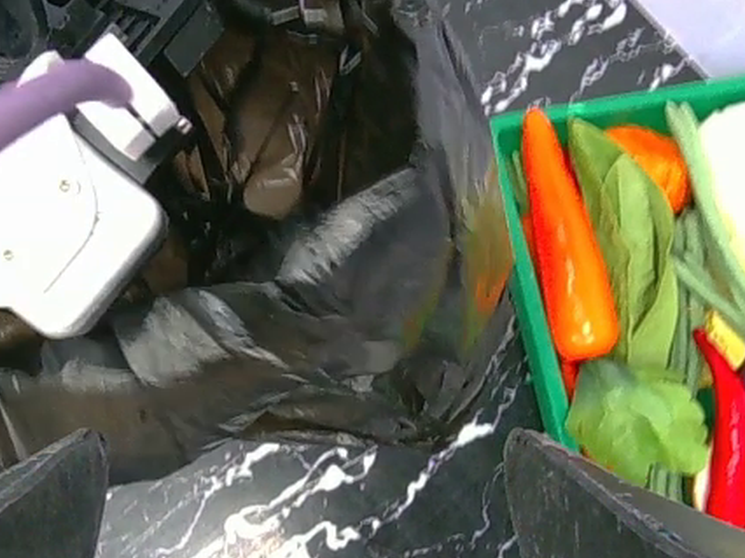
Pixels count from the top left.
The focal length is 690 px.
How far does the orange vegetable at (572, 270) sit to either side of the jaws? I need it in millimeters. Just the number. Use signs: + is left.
-173
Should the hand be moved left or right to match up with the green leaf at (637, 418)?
right
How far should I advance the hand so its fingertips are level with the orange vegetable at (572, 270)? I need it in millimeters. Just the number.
256
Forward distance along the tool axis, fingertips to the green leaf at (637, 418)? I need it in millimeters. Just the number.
177
